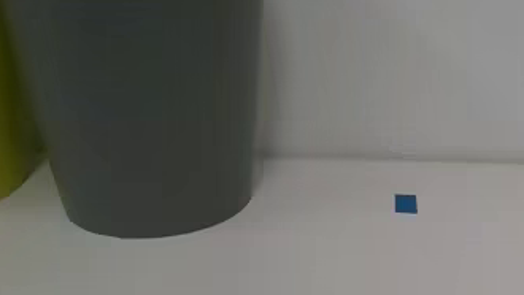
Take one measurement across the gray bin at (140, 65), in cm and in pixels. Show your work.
True size ≈ 16.7 cm
Opposite edges: (22, 71), (257, 74)
Size in pixels = √((257 − 22)² + (74 − 71)²) = 235 px
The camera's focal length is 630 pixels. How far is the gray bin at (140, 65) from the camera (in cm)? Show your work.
Depth = focal length × true size / size in pixels = 630 × 16.7 / 235 = 44.8 cm
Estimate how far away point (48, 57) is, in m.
0.41
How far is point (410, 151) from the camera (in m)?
0.64
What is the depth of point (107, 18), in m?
0.39
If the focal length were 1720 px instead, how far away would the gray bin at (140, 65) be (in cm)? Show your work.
Depth = focal length × true size / size in pixels = 1720 × 16.7 / 235 = 122.2 cm
